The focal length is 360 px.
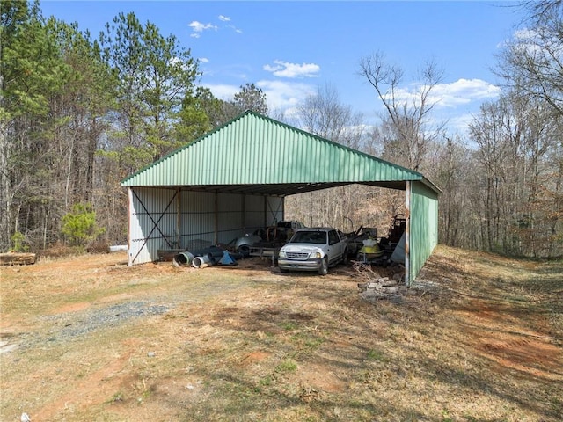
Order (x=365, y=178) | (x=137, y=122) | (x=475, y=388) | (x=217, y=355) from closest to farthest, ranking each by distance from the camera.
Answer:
(x=475, y=388) → (x=217, y=355) → (x=365, y=178) → (x=137, y=122)

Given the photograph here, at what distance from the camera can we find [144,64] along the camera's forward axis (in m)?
23.4

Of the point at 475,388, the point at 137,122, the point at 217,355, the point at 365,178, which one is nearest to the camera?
the point at 475,388

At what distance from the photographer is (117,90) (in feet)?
76.3

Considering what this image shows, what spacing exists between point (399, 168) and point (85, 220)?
15940 mm

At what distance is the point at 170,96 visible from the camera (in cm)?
2505

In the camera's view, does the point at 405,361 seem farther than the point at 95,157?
No

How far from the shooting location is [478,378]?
4.97 metres

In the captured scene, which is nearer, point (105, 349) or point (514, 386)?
point (514, 386)

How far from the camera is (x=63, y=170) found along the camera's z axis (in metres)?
22.7

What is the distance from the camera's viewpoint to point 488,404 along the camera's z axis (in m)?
4.25

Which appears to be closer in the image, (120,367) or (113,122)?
(120,367)

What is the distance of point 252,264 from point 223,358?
412 inches

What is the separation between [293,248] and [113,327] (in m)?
6.96

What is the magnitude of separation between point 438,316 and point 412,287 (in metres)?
2.43

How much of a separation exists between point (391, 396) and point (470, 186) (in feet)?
96.8

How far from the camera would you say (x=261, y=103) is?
33812 mm

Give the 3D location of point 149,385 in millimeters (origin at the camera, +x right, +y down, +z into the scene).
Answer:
(-1759, 2335, 4758)

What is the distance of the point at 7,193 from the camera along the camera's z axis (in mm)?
17828

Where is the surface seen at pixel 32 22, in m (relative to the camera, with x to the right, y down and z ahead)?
(-11.83, -8.95, 16.88)

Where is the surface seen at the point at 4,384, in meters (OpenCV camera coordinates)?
(-3.78, 2.37, 4.86)

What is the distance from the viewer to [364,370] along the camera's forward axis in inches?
203

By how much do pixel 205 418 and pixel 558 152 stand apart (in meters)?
25.5
